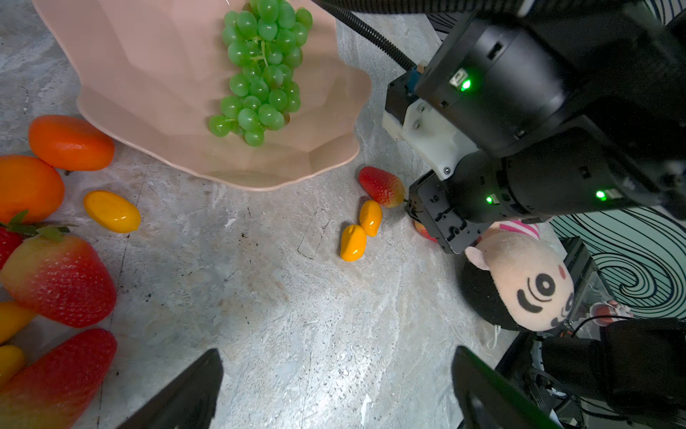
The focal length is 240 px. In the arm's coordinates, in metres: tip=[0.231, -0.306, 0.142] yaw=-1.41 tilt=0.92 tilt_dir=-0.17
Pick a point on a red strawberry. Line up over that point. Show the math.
Red strawberry: pixel (55, 277)
Going straight down, the gripper lands at: (273, 342)
Gap right in the image ≈ -0.139 m
Gap up in the image ≈ 0.038 m
Image right, in the arm's axes = (cos(yaw), sin(yaw)) = (cos(-1.41), sin(-1.41)) = (0.160, -0.987)
Image up, in the arm's axes = (-sin(yaw), cos(yaw)) = (0.987, 0.160)
Move = gap right × image right + gap up × image up = -0.139 × (0.160, -0.987) + 0.038 × (0.987, 0.160) = (0.015, 0.143) m
New position = tip + move = (0.231, -0.306) + (0.015, 0.143) = (0.246, -0.163) m
Distance to move = √(0.015² + 0.143²) = 0.144 m
Lined up already (within 0.02 m)? 0.144 ≥ 0.02, so no
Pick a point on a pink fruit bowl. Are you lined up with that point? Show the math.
Pink fruit bowl: pixel (144, 49)
Going straight down, the gripper lands at: (273, 342)
Gap right in the image ≈ -0.137 m
Gap up in the image ≈ 0.220 m
Image right, in the arm's axes = (cos(yaw), sin(yaw)) = (cos(-1.41), sin(-1.41)) = (0.160, -0.987)
Image up, in the arm's axes = (-sin(yaw), cos(yaw)) = (0.987, 0.160)
Move = gap right × image right + gap up × image up = -0.137 × (0.160, -0.987) + 0.220 × (0.987, 0.160) = (0.195, 0.170) m
New position = tip + move = (0.231, -0.306) + (0.195, 0.170) = (0.426, -0.136) m
Distance to move = √(0.195² + 0.170²) = 0.259 m
Lined up (within 0.02 m)? 0.259 ≥ 0.02, so no
